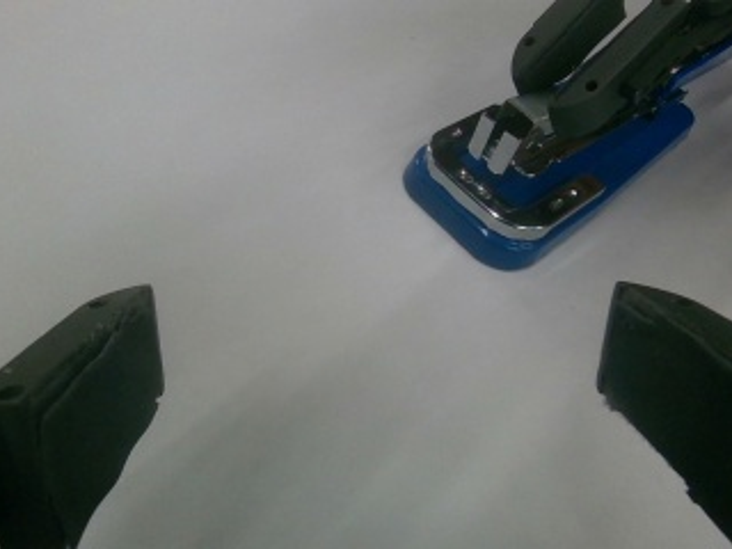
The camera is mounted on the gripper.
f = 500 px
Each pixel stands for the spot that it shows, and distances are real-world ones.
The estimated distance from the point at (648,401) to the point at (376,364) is 7.7 centimetres.
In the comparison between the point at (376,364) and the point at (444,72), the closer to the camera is the point at (376,364).
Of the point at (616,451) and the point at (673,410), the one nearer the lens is the point at (673,410).
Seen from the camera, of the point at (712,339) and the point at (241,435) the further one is the point at (241,435).
